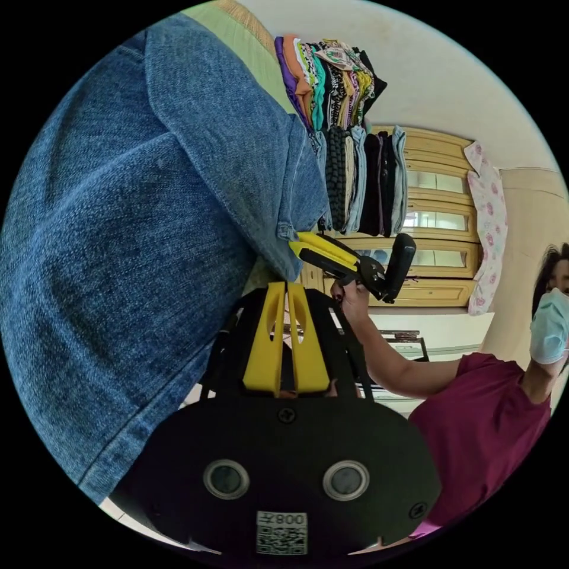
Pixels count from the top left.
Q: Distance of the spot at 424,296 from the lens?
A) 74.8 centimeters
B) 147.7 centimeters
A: B
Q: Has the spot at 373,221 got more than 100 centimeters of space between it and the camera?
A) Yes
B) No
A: B
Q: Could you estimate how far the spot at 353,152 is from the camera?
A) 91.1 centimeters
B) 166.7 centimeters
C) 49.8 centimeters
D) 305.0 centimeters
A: C
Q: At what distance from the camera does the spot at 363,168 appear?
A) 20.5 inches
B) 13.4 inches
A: A
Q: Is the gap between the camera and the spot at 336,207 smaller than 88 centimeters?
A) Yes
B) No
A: A
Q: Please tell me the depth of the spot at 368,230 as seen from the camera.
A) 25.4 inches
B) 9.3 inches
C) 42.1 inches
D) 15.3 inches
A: A
